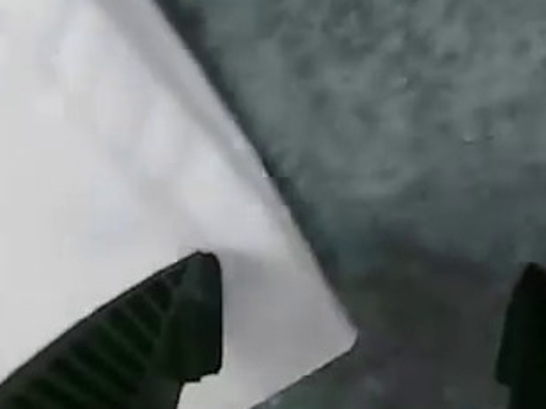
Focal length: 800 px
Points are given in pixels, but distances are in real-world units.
**Question:** For the log: distance between the spot at pixel (415, 252) and the spot at pixel (507, 78)? Tell me briefly.
**Answer:** My estimate is 31 mm.

**Question:** how far the spot at pixel (133, 25) from the spot at pixel (518, 167)
Tell me briefly.
**Answer:** The distance is about 60 mm.

**Question:** If you stretched a string from the spot at pixel (380, 57) straight to the spot at pixel (107, 27), how long would it be? Tell me briefly.
**Answer:** The distance is about 39 mm.

**Question:** Tell me how far into the scene the spot at pixel (107, 27) sits, measured from the camera. Tell me briefly.
**Answer:** 111 mm or so.

**Question:** How far back from the lens is the spot at pixel (289, 123)? Tell me briefly.
**Answer:** 117 mm, roughly.

**Question:** Estimate how far from the lens the spot at pixel (518, 167) is. Tell me briefly.
**Answer:** Its depth is about 119 mm.

